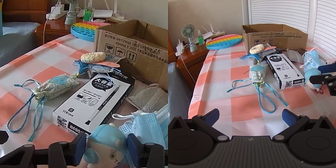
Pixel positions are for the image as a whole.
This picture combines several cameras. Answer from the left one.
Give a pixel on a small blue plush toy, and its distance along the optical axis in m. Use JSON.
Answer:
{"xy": [107, 145], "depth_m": 0.143}

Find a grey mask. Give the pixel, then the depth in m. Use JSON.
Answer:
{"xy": [149, 97], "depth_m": 0.244}

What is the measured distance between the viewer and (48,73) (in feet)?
1.051

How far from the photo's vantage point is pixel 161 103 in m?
0.241

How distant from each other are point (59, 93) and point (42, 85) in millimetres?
30

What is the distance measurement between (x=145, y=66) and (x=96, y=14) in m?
0.712

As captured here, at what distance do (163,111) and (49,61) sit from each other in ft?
0.867

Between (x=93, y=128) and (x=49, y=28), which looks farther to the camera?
(x=49, y=28)

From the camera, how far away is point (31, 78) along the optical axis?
305mm

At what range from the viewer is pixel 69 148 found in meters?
0.099

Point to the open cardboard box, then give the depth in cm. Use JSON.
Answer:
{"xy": [157, 53], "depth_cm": 26.6}

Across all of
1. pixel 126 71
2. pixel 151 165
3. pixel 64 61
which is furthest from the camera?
pixel 64 61

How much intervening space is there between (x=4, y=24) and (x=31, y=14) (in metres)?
0.184

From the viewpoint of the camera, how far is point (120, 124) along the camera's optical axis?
0.726ft

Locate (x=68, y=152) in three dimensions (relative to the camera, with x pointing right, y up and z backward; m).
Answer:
(-0.011, -0.043, -0.095)

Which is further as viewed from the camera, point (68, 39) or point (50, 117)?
point (68, 39)

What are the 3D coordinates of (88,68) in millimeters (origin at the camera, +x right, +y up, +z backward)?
(8, 29, -300)

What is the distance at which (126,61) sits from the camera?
0.313 meters

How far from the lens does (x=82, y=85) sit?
294 millimetres

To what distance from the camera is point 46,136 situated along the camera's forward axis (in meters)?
0.200
